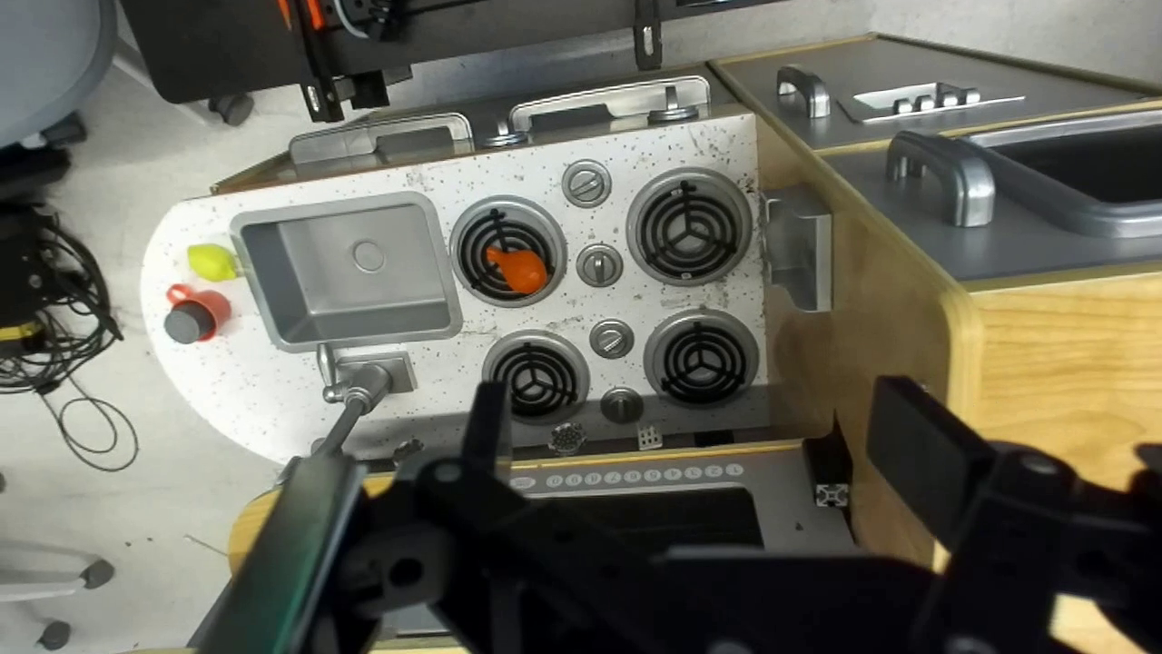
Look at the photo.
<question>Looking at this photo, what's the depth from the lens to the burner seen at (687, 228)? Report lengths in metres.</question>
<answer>Close to 0.708 m.</answer>
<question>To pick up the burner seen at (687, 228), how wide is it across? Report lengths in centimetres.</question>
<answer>That'd be about 12.9 cm.</answer>
